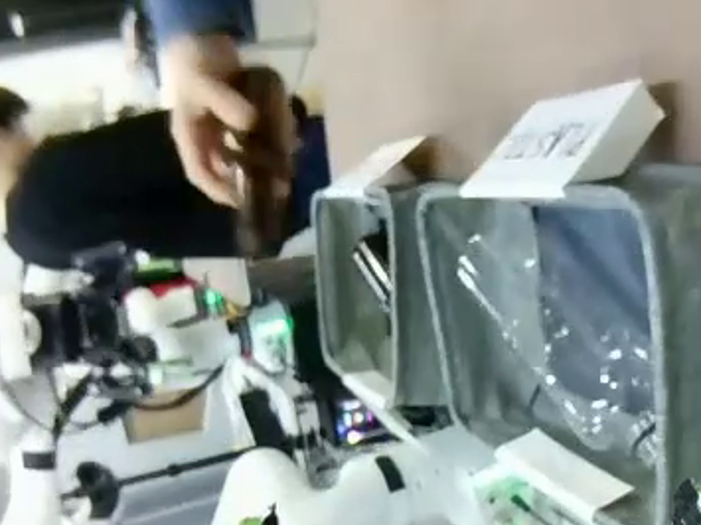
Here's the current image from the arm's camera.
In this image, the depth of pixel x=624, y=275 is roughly 50.6 cm.
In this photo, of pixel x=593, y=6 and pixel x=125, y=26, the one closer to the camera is pixel x=593, y=6.
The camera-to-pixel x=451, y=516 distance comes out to 95.7 cm.
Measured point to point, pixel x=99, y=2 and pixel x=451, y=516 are 542.5 cm apart.
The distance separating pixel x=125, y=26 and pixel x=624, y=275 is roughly 561.5 cm.
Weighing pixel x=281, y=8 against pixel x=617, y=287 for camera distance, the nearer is pixel x=617, y=287.
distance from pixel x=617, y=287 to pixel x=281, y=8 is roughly 256.7 cm
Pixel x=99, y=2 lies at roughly 529.4 cm from the camera.
